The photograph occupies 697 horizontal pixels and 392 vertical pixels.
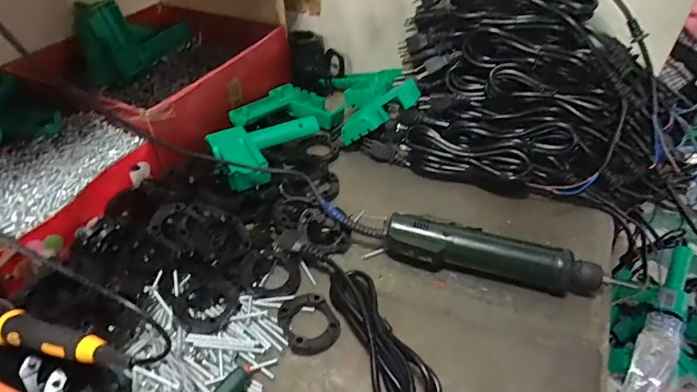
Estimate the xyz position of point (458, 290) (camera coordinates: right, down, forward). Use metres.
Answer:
(0.111, 0.095, 0.442)

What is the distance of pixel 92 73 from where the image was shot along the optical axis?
2.163ft

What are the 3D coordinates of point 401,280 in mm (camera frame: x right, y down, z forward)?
(54, 87, 450)

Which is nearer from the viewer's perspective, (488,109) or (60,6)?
(488,109)

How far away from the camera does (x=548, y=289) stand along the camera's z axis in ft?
1.422

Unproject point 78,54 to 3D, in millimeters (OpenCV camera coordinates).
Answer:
(-402, -211, 652)

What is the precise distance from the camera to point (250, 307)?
423 millimetres

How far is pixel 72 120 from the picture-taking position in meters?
0.525

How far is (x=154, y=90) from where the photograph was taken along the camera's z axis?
0.668 meters

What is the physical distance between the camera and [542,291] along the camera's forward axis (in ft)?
1.435

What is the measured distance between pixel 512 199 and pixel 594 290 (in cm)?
14.3

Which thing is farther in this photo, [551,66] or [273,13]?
[273,13]

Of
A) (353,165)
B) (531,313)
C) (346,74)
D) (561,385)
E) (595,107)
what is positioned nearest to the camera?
(561,385)

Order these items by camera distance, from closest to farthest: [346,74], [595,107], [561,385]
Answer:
[561,385] < [595,107] < [346,74]

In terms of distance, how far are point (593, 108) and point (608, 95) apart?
20 millimetres

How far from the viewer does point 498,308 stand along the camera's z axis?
427mm

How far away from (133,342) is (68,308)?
0.211 feet

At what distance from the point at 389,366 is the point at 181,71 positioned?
56.6 cm

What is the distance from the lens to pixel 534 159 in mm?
523

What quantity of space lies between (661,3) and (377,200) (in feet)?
1.439

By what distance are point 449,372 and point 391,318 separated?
0.237 feet

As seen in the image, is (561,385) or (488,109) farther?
(488,109)

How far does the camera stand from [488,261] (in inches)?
17.37
